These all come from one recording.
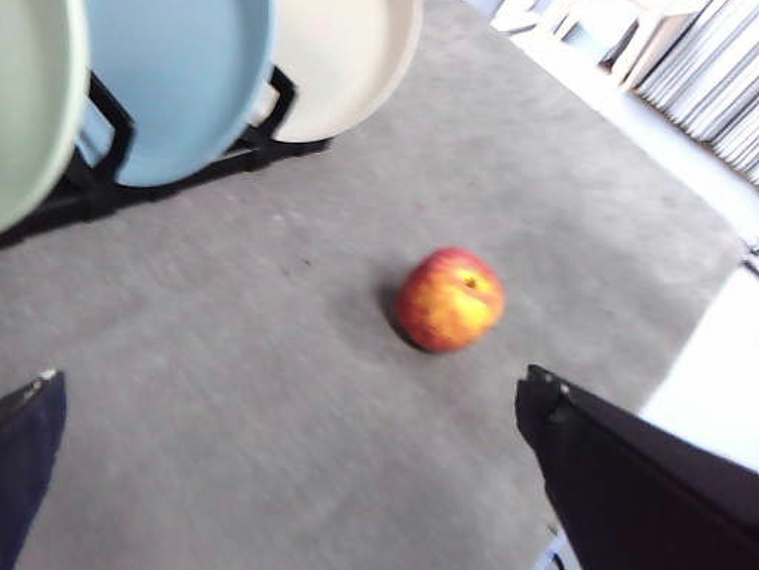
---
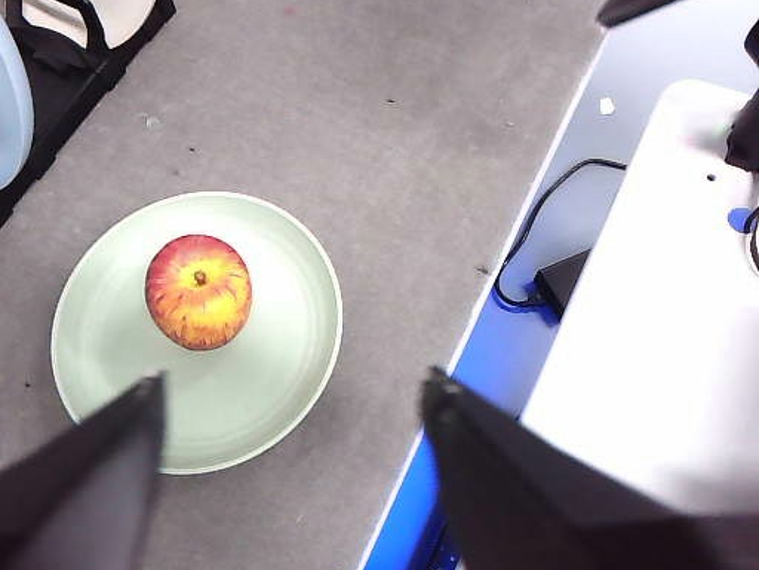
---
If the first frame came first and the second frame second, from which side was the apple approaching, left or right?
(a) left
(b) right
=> b
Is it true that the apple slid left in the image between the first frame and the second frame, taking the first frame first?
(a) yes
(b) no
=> a
